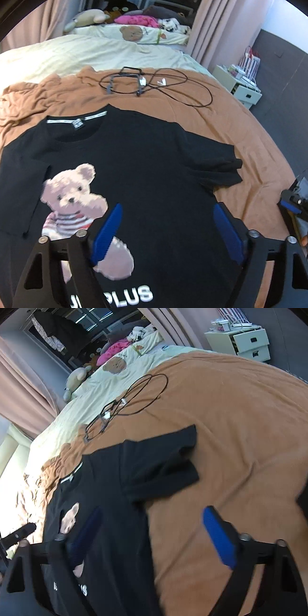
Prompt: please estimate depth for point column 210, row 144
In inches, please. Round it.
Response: About 15 inches from the camera.

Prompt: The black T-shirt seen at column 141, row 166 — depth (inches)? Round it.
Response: The black T-shirt seen at column 141, row 166 sits about 12 inches away.

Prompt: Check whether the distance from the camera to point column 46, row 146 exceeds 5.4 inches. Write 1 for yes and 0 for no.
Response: 1

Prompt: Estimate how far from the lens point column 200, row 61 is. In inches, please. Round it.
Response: Its depth is about 46 inches.

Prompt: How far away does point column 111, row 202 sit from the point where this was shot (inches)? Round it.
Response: About 10 inches from the camera.

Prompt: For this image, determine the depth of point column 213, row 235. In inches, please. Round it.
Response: That's 9 inches.

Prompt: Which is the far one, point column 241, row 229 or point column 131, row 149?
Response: Point column 131, row 149 is further away.

